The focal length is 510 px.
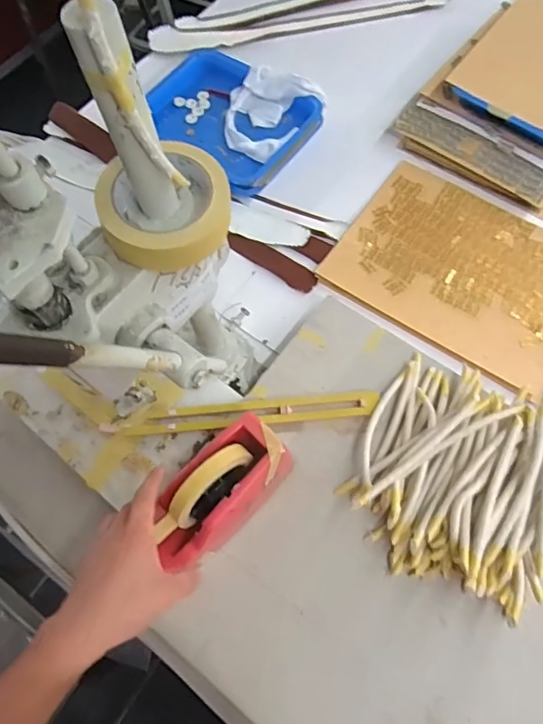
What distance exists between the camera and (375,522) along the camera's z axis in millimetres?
572

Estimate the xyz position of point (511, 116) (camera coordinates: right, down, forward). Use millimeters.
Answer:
(353, -360, 750)

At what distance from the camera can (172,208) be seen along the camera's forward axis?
1.389ft

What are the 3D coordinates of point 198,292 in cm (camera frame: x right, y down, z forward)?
(-7.2, -6.8, 50.6)

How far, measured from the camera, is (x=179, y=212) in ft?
1.395

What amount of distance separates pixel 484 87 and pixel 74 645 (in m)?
0.894

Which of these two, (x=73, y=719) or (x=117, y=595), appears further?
(x=73, y=719)

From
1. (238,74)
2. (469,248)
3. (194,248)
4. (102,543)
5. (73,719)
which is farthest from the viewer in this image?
(73,719)

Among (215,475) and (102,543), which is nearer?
(102,543)

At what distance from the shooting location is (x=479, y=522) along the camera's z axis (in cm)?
51.2

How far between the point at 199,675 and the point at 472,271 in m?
0.629

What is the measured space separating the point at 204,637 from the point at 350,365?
0.356 metres

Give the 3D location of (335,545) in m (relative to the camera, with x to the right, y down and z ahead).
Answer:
(0.073, 0.207, 0.577)

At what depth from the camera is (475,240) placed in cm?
76.8

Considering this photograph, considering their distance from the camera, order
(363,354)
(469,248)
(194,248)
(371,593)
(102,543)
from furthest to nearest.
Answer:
(469,248), (363,354), (371,593), (102,543), (194,248)

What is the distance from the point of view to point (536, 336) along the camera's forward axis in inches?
27.75

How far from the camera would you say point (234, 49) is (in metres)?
0.939

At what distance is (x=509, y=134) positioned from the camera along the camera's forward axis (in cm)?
78.2

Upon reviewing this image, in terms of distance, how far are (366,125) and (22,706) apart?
877mm

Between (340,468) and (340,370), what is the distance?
0.415 feet

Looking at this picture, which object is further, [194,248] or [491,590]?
[491,590]

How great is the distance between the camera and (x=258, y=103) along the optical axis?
85.0cm

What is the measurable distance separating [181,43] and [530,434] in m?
0.869
